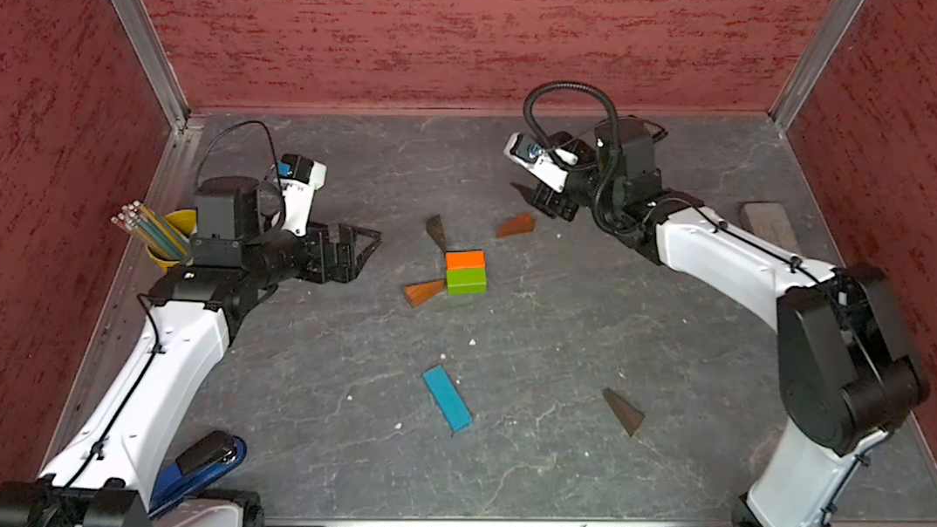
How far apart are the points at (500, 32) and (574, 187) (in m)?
0.404
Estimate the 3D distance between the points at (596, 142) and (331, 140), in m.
0.600
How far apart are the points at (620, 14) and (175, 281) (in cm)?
81.9
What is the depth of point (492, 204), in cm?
110.4
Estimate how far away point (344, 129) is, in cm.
120.4
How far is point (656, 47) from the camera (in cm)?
113.6
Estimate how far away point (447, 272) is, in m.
0.979
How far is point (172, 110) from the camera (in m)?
1.235
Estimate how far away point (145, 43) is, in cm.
110.8
